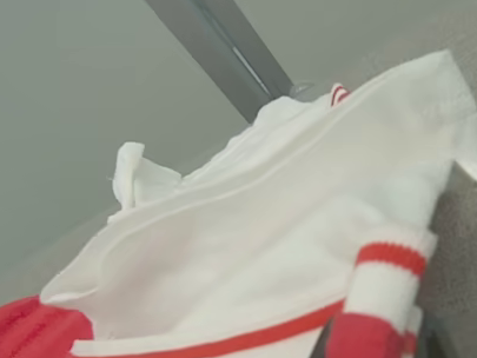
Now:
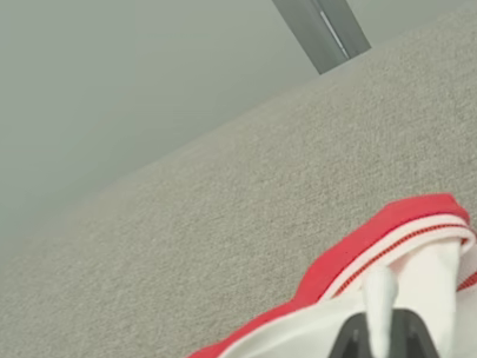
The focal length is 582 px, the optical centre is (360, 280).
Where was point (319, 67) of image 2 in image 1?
[240, 106]
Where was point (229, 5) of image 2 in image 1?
[136, 50]
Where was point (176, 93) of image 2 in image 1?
[91, 144]
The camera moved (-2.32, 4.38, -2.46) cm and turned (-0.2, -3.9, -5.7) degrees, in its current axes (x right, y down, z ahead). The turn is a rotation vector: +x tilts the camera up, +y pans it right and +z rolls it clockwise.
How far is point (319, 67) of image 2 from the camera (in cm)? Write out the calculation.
Same point in image 1: (240, 106)
Lens distortion: small
With the camera's turn undone = (240, 106) rotated by (0.2, 3.9, 5.7) degrees = (298, 97)
Shift in y = 97 - 67 = 30 px
Pixels from centre = 97 - 280 = -183 px
Depth = (focal length · move down - pixels from centre · move ahead) / shift = (582 · 4.38 - (-183) · (-2.46)) / 30 = (2549.16 - 450.18) / 30 = 2098.98 / 30 = 70.0 cm
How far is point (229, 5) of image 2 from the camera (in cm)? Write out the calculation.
Same point in image 1: (136, 50)
Lens distortion: small
With the camera's turn undone = (136, 50) rotated by (0.2, 3.9, 5.7) degrees = (203, 34)
Shift in y = 34 - 5 = 29 px
Pixels from centre = 34 - 280 = -246 px
Depth = (focal length · move down - pixels from centre · move ahead) / shift = (582 · 4.38 - (-246) · (-2.46)) / 29 = (2549.16 - 605.16) / 29 = 1944 / 29 = 67.0 cm
